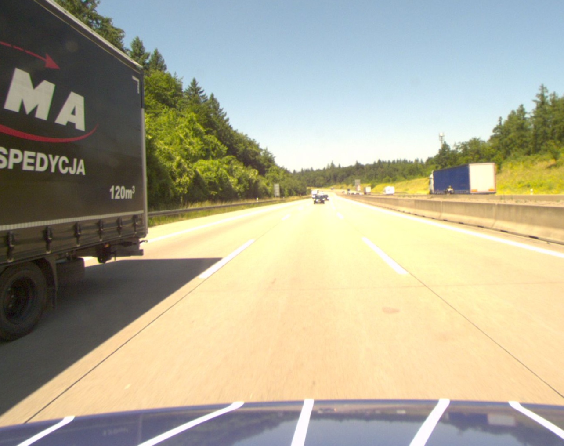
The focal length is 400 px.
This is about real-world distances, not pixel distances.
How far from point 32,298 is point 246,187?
214 ft

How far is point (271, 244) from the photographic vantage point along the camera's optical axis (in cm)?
1320

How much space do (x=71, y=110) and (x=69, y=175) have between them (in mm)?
907

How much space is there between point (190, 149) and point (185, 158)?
1.66 m

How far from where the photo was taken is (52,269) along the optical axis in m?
5.19

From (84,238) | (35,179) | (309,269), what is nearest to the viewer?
(35,179)

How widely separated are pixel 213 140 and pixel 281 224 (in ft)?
115

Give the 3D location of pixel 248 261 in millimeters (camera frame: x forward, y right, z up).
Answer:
(10254, -817, -947)

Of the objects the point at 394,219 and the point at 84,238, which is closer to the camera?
the point at 84,238

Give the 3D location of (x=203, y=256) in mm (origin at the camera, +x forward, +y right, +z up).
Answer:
(11287, -2124, -908)

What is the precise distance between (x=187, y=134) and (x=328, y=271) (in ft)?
119

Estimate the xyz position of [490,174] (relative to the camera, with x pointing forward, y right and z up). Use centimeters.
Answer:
(3558, 1939, 452)

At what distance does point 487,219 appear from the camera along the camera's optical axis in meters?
15.3

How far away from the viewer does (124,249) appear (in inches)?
307

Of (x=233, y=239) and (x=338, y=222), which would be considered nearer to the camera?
(x=233, y=239)

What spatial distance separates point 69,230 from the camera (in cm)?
539

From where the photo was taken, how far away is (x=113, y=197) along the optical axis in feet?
21.8

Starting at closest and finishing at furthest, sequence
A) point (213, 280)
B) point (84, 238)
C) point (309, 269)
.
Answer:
1. point (84, 238)
2. point (213, 280)
3. point (309, 269)

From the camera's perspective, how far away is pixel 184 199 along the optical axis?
39.3 metres

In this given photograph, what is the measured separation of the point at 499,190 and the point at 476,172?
2.63 meters

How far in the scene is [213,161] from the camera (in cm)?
5100

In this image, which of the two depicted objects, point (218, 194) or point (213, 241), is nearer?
point (213, 241)

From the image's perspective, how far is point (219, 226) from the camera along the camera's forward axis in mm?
21986
